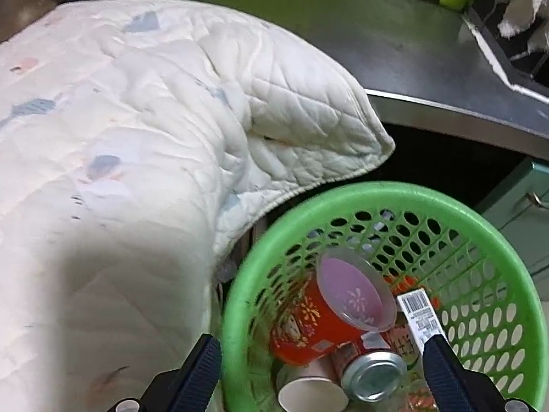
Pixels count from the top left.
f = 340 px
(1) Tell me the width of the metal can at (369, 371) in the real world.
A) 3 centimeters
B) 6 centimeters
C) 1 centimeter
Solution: B
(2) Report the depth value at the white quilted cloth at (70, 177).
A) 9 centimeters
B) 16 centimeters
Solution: B
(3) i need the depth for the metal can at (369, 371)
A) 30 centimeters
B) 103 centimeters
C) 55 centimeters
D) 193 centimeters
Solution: A
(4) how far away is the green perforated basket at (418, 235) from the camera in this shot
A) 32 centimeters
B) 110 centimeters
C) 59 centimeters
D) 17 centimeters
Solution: A
